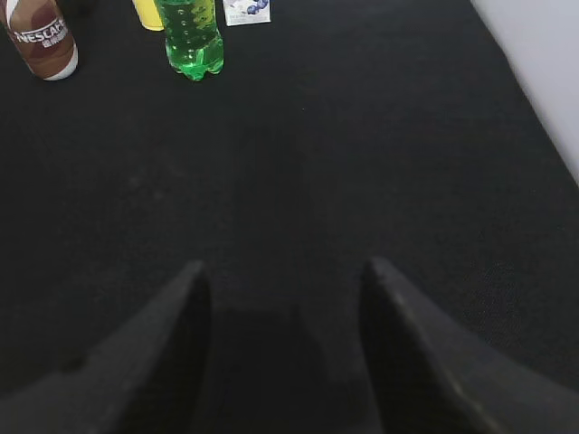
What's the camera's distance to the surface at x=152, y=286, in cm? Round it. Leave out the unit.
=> 30
